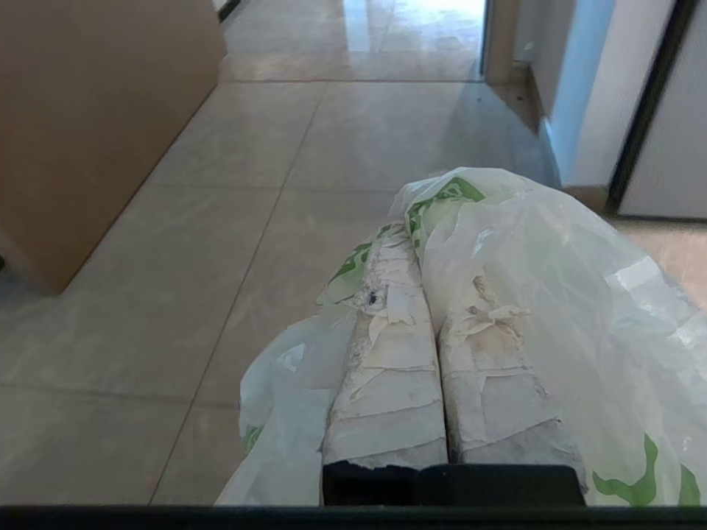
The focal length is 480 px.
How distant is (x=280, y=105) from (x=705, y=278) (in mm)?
1303

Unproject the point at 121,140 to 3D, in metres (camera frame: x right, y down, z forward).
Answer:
(-0.595, -0.322, 1.267)

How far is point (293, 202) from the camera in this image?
1248 millimetres

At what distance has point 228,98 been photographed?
1681 mm

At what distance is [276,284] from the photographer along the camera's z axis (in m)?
1.055

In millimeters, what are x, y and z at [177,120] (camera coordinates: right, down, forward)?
(-543, -449, 1516)

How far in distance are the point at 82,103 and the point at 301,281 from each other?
654 millimetres

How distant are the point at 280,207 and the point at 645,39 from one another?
2.846 feet

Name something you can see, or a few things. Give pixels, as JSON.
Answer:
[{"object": "trash bag", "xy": [572, 294]}]

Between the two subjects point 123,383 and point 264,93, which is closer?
point 123,383

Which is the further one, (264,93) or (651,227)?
(264,93)

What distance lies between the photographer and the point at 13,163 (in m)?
0.965

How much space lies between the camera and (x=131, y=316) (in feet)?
3.399

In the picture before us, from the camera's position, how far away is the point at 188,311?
1.030m

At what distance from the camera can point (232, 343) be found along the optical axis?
3.146ft

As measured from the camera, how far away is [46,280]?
1.061m

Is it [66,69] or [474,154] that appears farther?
[474,154]

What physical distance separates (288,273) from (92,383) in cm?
43.0
